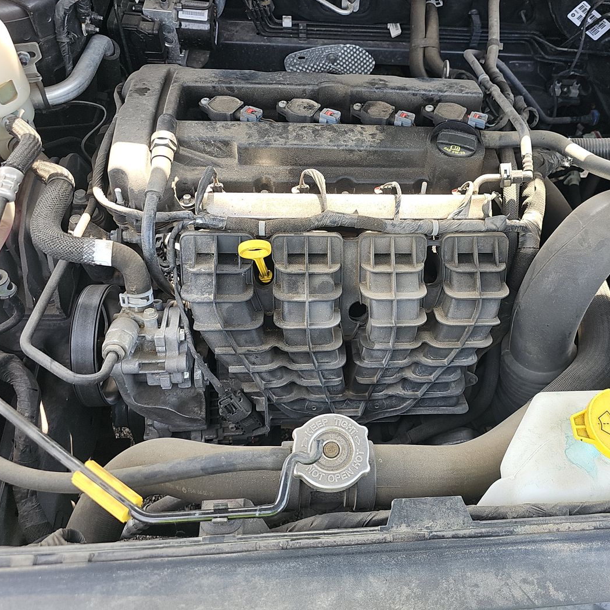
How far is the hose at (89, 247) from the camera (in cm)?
68.9
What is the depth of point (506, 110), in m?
0.78
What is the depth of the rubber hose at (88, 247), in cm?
68.9
